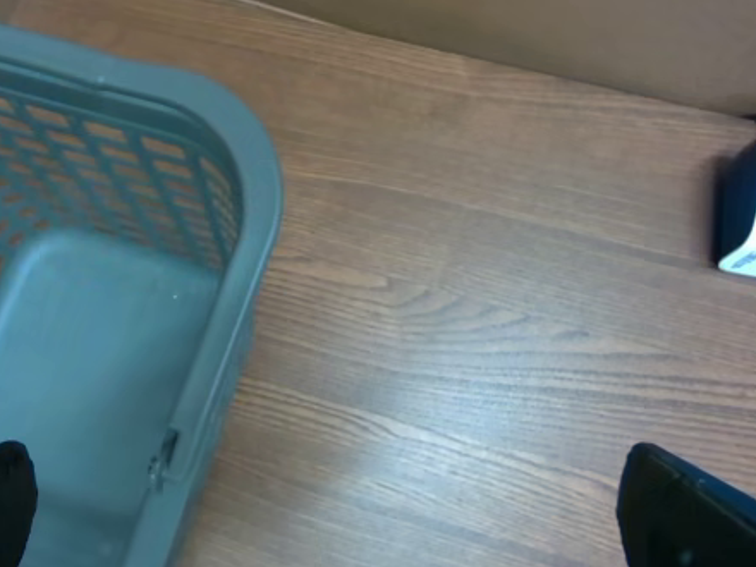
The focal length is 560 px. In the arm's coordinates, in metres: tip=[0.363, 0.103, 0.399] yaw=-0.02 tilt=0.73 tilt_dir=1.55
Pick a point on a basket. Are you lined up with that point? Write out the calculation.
Basket: pixel (23, 181)
Spot straight below the gripper: (316, 442)
Gap right in the image ≈ -0.224 m
Gap up in the image ≈ 0.190 m
Image right, in the arm's axes = (cos(yaw), sin(yaw)) = (cos(-0.02), sin(-0.02)) = (1.000, -0.020)
Image up, in the arm's axes = (-sin(yaw), cos(yaw)) = (0.020, 1.000)
Move = gap right × image right + gap up × image up = -0.224 × (1.000, -0.020) + 0.190 × (0.020, 1.000) = (-0.220, 0.194) m
Target = tip + move = (0.363, 0.103) + (-0.220, 0.194) = (0.143, 0.297) m
Distance to move = √((-0.220)² + 0.194²) = 0.293 m
Lined up (within 0.02 m)? 0.293 ≥ 0.02, so no
